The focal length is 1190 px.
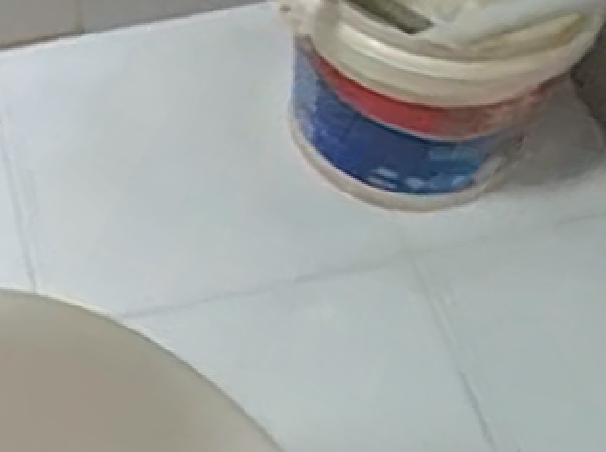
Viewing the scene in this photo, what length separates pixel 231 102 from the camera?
1.052 meters

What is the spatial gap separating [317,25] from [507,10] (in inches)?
5.61

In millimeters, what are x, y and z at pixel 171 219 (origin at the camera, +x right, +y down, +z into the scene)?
(-107, -5, 974)

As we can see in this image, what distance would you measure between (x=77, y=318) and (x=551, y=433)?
1.815 ft

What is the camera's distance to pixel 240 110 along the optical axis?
3.418ft

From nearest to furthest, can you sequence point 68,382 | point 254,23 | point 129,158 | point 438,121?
point 68,382, point 438,121, point 129,158, point 254,23

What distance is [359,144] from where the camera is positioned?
0.965 m

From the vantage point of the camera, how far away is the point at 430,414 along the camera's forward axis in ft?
3.011

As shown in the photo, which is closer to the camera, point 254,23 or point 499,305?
point 499,305

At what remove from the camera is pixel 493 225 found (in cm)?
98.5

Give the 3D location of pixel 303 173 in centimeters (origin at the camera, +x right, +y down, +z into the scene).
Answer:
(0.0, -4.4, 101.3)

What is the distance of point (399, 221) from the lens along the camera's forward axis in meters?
0.993

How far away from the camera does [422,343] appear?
93.7 cm

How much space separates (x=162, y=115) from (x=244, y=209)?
121mm

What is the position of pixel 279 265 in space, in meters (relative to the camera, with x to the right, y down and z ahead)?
(-0.020, 0.032, 0.967)

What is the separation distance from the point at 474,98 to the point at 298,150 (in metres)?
0.196

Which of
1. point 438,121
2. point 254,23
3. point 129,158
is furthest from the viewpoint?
point 254,23

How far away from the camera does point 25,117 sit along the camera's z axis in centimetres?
102.2

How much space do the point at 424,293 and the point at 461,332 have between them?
0.041m

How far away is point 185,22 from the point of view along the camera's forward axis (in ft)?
3.680

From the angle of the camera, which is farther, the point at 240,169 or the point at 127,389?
the point at 240,169

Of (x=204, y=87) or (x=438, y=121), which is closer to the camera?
(x=438, y=121)

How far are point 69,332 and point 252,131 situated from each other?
1.998 ft
